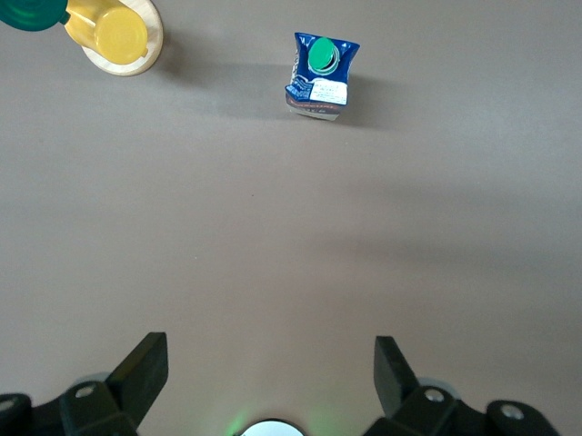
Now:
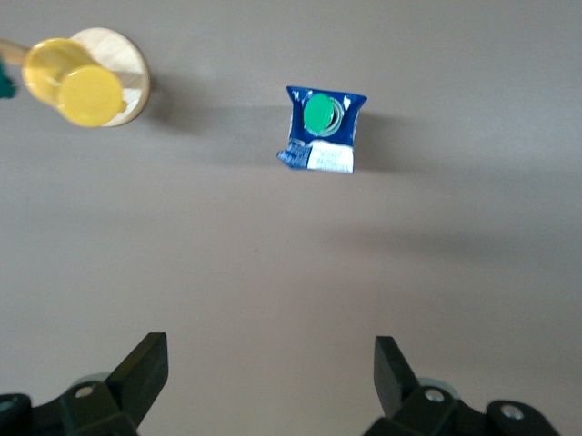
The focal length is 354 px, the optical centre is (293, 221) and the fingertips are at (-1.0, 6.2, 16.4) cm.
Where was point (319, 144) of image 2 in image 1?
[319, 81]
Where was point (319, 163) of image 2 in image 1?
[319, 96]
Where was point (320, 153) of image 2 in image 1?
[320, 88]
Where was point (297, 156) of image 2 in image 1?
[302, 90]
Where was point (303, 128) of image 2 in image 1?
[307, 68]
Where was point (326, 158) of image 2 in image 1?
[325, 92]
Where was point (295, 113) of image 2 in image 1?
[300, 55]
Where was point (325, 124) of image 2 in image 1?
[325, 63]
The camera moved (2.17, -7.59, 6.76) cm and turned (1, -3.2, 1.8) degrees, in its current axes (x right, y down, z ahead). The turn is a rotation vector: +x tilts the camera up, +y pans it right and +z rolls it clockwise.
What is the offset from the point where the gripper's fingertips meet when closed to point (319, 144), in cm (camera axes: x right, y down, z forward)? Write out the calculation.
Same point in image 1: (319, 81)
Lens distortion: small
Without the rotation = (319, 81) rotated by (-1, 3.2, -1.8) degrees = (334, 86)
Parallax in y = 86 - 144 = -58 px
Pixels from centre = 86 - 221 = -135 px
Depth = (focal length × move down - pixels from centre × move ahead) / parallax = (354 × (-7.59) - (-135) × 6.76) / (-58) = (-2686.86 - (-912.6)) / (-58) = -1774.26 / (-58) = 30.6 cm
Right of the camera = (x - centre x) × depth / focal length = (319 - 293) × 30.6 / 354 = 2.2 cm
Down from the camera = (y - centre y) × depth / focal length = (144 - 221) × 30.6 / 354 = -6.7 cm
From the fingertips = (right, down, depth) - fingertips = (2.2, -6.7, 30.6) - (-1.0, 6.2, 16.4) = (3.2, -12.9, 14.2) cm
Between the fingers? no
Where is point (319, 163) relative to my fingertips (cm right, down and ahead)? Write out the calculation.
Same point in image 1: (319, 96)
Lens distortion: small
Without the rotation = (319, 96) rotated by (-1, 3.2, -1.8) degrees = (335, 101)
Parallax in y = 101 - 163 = -62 px
Pixels from centre = 101 - 221 = -120 px
Depth = (focal length × move down - pixels from centre × move ahead) / parallax = (354 × (-7.59) - (-120) × 6.76) / (-62) = (-2686.86 - (-811.2)) / (-62) = -1875.66 / (-62) = 30.3 cm
Right of the camera = (x - centre x) × depth / focal length = (319 - 293) × 30.3 / 354 = 2.2 cm
Down from the camera = (y - centre y) × depth / focal length = (163 - 221) × 30.3 / 354 = -5.0 cm
From the fingertips = (right, down, depth) - fingertips = (2.2, -5.0, 30.3) - (-1.0, 6.2, 16.4) = (3.2, -11.2, 13.9) cm
Between the fingers? no
